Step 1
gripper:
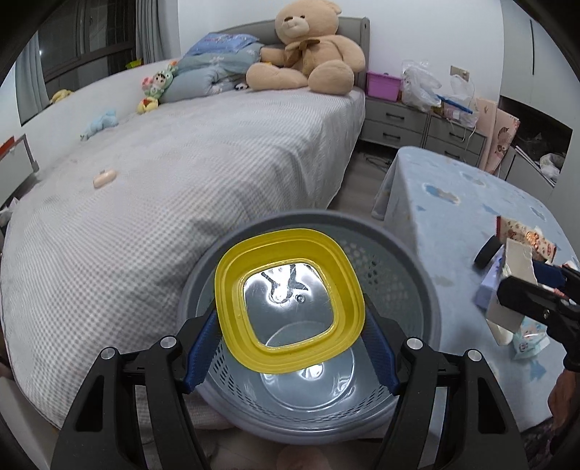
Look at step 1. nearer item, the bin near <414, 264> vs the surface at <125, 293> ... The surface at <125, 293>
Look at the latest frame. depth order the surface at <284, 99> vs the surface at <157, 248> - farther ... The surface at <284, 99>
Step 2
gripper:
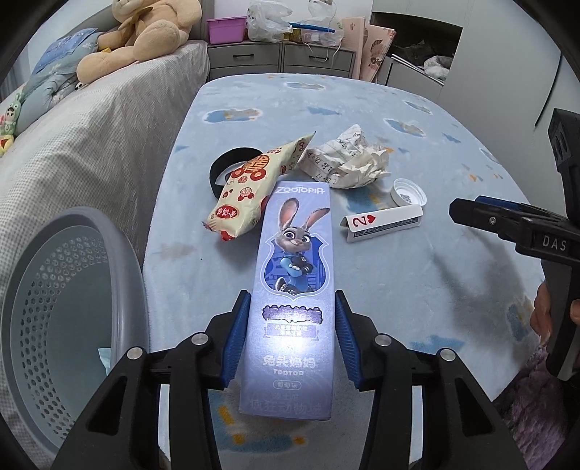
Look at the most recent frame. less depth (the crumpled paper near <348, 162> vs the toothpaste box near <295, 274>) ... The toothpaste box
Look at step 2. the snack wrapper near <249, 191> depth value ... 14 cm
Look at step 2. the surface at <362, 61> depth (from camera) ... 109 cm
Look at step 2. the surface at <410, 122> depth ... 34 cm
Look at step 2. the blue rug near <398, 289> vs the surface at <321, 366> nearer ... The surface at <321, 366>
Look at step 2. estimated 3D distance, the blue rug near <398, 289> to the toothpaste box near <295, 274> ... 9 cm
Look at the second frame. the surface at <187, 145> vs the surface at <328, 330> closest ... The surface at <328, 330>
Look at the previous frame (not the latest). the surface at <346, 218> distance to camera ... 27 cm
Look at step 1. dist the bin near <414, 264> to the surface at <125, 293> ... 29 cm
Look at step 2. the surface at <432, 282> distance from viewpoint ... 16 cm
